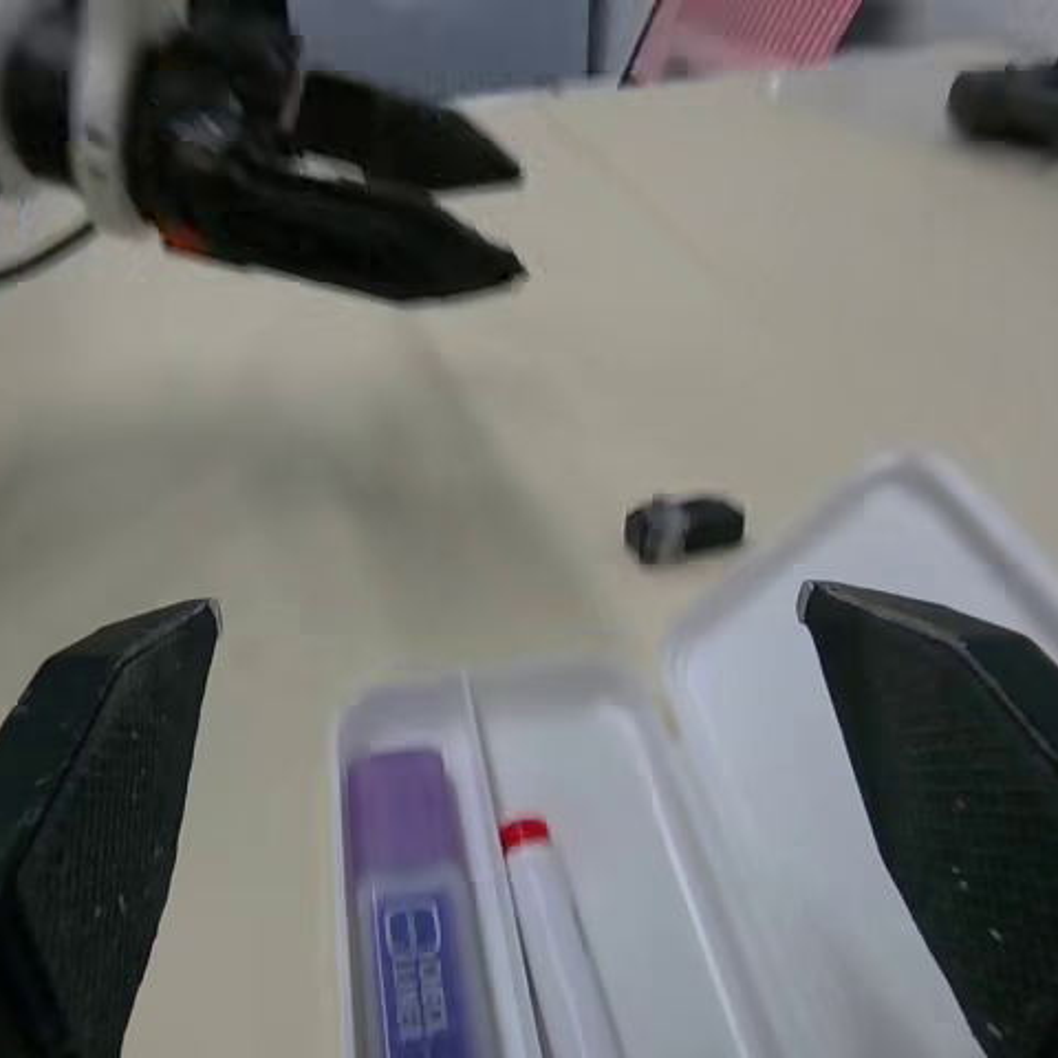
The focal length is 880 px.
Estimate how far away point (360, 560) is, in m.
0.313
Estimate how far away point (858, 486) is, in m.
0.212
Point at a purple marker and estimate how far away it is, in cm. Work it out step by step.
Position in the image: (413, 904)
Endpoints: (355, 914), (473, 901)
Size in pixels = sqrt((473 - 355)**2 + (914 - 901)**2) = 119 px
Physical size ~ 2.8 cm
Distance from the camera = focal length * physical size / size in pixels = 880 * 2.8 / 119 = 20.7 cm
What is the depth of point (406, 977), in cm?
19.0
